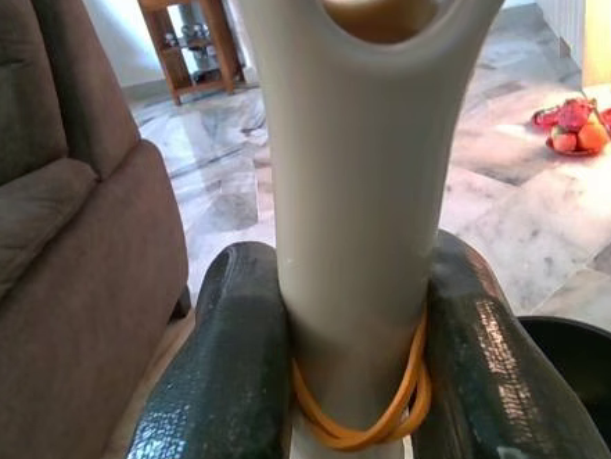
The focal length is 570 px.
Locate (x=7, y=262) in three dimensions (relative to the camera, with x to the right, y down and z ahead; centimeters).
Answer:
(-44.2, 4.9, 83.3)

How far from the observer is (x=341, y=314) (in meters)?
0.071

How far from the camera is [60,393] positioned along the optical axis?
0.873 m

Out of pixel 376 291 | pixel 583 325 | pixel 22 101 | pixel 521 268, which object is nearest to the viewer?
pixel 376 291

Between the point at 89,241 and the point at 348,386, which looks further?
the point at 89,241

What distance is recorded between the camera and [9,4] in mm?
908

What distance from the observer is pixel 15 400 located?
0.816 m

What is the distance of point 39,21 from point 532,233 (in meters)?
1.133

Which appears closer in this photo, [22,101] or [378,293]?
[378,293]

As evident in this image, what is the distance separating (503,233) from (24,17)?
43.47 inches

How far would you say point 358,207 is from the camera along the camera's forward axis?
0.063 metres

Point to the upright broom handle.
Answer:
(362, 180)

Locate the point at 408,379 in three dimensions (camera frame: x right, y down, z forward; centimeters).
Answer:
(1.4, 2.0, 7.4)

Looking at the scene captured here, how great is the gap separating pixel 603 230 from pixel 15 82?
1.240m

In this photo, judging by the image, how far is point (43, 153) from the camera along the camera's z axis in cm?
95.8

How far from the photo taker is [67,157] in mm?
1010

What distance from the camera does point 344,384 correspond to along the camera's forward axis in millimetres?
77
